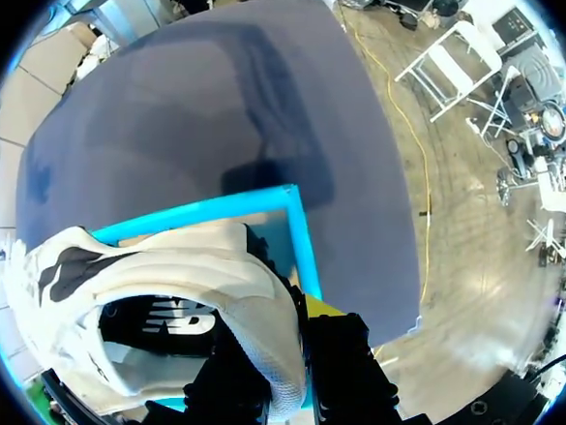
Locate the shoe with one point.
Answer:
(168,271)

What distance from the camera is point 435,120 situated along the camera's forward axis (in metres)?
1.181

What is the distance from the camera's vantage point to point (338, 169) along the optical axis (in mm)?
344

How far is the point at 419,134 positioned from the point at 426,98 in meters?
0.425

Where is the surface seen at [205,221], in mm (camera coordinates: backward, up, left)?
(-213, -9, 85)

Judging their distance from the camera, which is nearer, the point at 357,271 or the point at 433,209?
the point at 357,271

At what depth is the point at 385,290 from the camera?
0.337 meters

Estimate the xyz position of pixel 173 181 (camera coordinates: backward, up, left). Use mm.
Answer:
(-336, 57, 202)

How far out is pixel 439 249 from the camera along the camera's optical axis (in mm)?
1136

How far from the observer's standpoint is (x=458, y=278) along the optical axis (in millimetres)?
1131

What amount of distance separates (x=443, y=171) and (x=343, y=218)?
4.601 ft

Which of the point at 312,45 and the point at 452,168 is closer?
the point at 312,45

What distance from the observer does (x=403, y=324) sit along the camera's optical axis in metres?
0.335

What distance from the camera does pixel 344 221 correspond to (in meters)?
0.340

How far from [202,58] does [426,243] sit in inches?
59.61

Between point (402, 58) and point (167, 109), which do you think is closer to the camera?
point (167, 109)

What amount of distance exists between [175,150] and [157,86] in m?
0.200

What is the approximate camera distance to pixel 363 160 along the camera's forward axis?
1.137 feet
